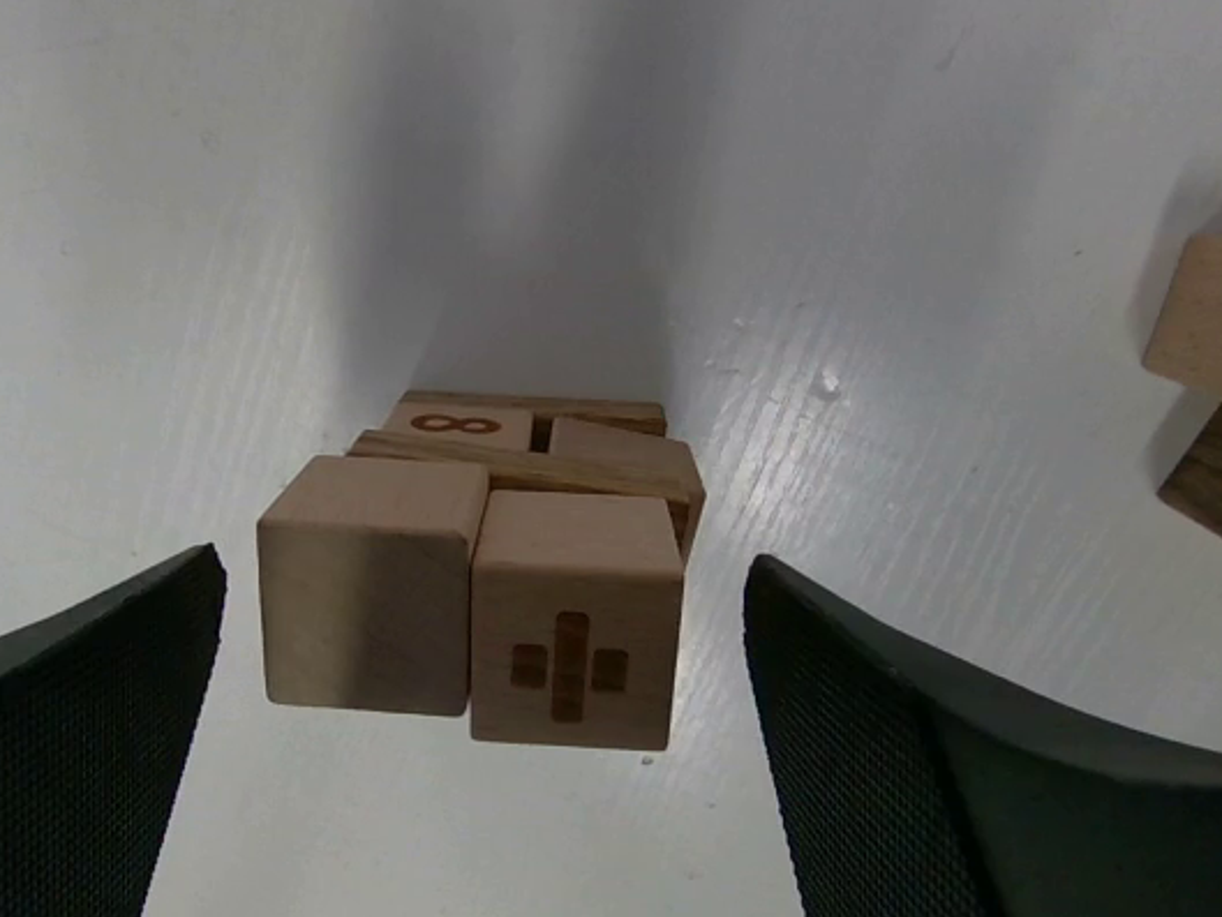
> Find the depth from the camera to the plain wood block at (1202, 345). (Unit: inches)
That's 7.1 inches.
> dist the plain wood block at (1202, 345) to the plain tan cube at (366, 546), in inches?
roughly 6.8 inches
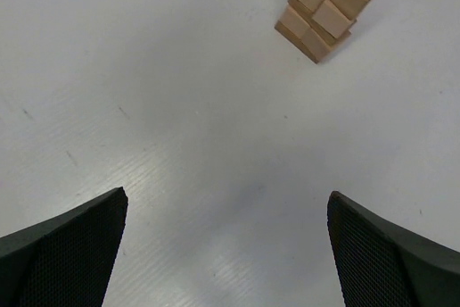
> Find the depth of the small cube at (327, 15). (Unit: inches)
That's 11.5 inches.
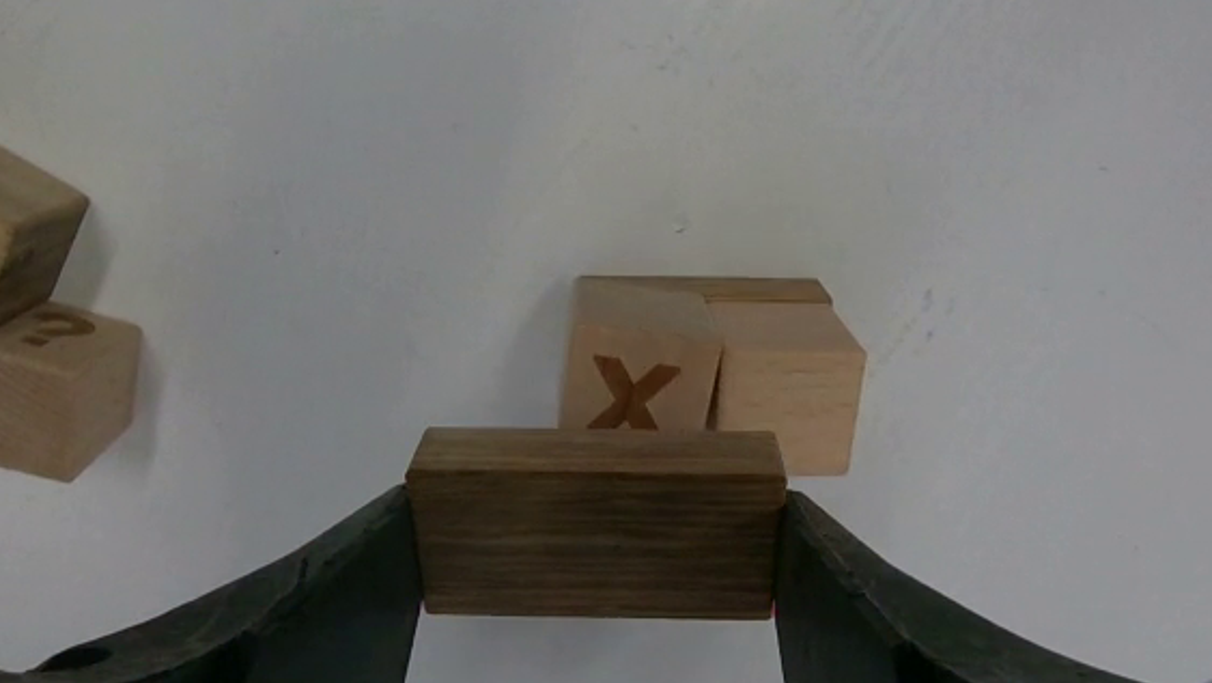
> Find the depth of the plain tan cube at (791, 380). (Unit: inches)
That's 6.8 inches.
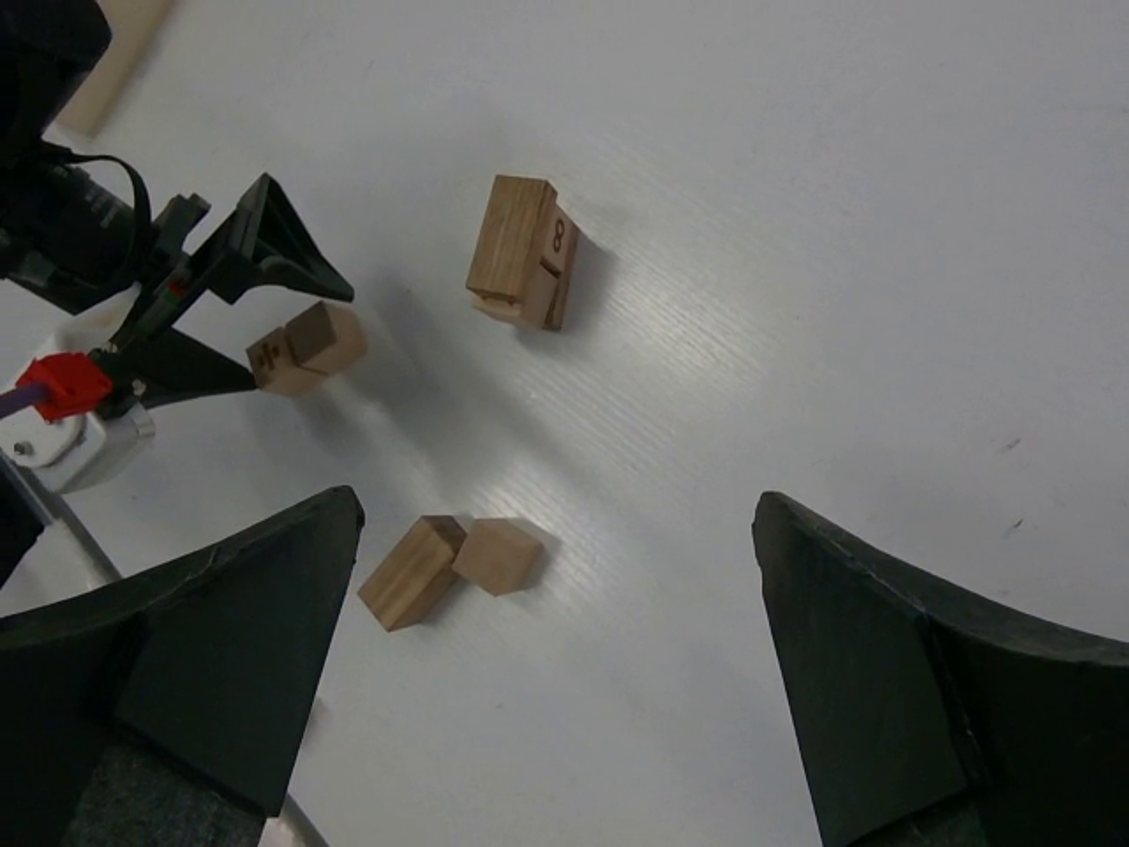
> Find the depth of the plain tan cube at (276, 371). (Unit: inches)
That's 16.3 inches.
